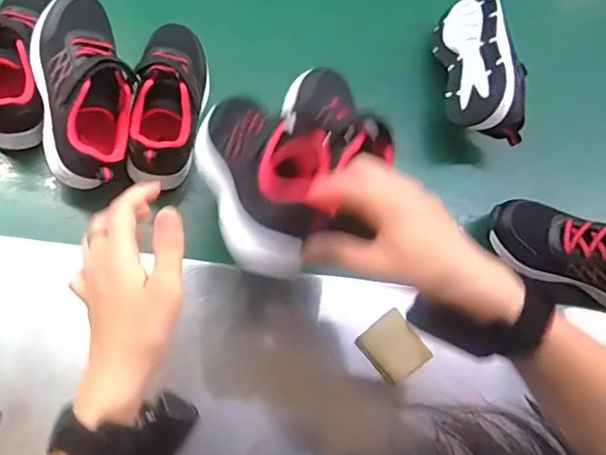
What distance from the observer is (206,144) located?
0.432m

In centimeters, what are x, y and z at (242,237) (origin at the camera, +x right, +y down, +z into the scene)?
(-4.7, 0.8, 36.8)

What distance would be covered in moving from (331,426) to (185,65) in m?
0.420

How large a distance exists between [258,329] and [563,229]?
33.1 centimetres

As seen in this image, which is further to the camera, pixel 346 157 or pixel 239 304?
pixel 239 304

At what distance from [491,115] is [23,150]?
1.646ft

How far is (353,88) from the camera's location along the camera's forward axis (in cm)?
65.7

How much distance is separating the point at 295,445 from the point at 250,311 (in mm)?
154

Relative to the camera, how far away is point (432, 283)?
0.361m

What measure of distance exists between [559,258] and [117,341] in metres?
0.448

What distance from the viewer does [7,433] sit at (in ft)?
1.573

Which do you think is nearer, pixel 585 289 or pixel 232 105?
pixel 232 105

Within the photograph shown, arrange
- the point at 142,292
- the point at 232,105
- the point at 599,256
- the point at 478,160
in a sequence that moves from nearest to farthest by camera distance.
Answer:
1. the point at 142,292
2. the point at 232,105
3. the point at 599,256
4. the point at 478,160

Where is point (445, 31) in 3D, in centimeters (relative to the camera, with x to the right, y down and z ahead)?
(16.4, -23.5, 65.7)

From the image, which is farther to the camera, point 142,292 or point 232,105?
point 232,105

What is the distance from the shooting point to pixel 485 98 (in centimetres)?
57.6

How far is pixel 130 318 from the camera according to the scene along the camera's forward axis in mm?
303

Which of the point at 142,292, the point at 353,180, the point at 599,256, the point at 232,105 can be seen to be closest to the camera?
the point at 142,292

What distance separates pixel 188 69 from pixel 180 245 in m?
0.274

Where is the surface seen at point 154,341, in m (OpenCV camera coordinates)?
(-0.095, 0.073, 0.305)

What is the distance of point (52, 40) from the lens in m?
0.476

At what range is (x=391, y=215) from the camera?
36.9cm

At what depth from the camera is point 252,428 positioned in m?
0.549
